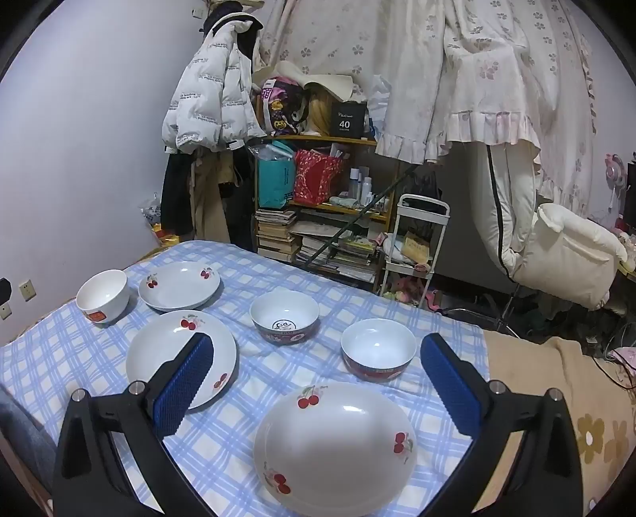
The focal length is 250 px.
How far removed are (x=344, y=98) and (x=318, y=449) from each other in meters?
1.258

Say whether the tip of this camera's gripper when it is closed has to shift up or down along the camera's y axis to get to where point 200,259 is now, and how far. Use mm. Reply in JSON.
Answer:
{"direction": "up", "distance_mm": 51}

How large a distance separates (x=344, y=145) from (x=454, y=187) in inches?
24.00

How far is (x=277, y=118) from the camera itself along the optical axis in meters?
1.006

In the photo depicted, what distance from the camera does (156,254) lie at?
2.143 ft

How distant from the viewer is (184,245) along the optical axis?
0.702m

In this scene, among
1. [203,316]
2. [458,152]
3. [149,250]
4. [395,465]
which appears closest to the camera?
[395,465]

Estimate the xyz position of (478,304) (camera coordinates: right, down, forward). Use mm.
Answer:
(910, 227, 1154)

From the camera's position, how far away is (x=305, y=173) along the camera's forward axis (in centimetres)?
109.4

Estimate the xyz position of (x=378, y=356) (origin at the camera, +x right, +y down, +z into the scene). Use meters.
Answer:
(0.099, 0.150, 0.370)

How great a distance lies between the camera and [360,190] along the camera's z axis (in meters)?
1.147

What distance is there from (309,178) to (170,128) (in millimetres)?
702

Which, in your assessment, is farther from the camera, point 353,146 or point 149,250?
point 149,250

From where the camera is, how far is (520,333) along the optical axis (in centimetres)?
85.0

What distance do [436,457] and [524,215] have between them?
2.081 ft

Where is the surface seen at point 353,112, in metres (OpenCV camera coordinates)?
(0.159, -0.665, 0.921)

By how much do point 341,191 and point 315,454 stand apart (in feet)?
3.947

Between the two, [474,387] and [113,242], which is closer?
[474,387]

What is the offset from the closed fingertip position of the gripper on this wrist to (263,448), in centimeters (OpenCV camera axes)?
(-6.5, 17.9, 9.4)

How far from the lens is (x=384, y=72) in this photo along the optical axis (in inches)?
36.34

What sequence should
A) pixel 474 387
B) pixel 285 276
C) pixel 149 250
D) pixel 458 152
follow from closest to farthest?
pixel 474 387
pixel 285 276
pixel 458 152
pixel 149 250

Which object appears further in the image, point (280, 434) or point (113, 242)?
point (113, 242)

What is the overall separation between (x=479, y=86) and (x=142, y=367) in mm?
995

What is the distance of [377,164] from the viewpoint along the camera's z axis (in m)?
1.173

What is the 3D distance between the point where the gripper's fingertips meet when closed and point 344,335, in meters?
0.246

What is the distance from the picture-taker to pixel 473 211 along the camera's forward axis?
0.754m

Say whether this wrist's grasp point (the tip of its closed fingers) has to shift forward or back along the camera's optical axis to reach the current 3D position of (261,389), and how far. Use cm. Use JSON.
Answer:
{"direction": "forward", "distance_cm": 17.4}
